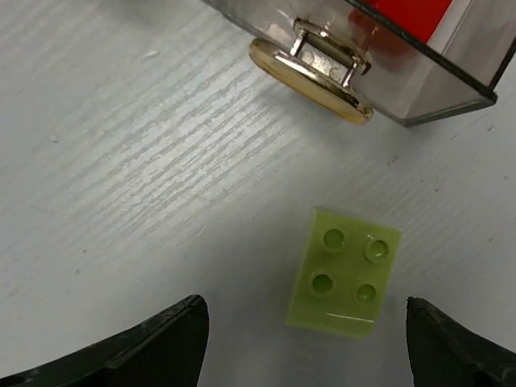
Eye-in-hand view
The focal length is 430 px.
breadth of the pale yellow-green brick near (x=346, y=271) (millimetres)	33
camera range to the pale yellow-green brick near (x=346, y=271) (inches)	6
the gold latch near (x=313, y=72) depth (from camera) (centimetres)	11
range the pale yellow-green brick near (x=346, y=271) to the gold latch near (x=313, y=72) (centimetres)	7
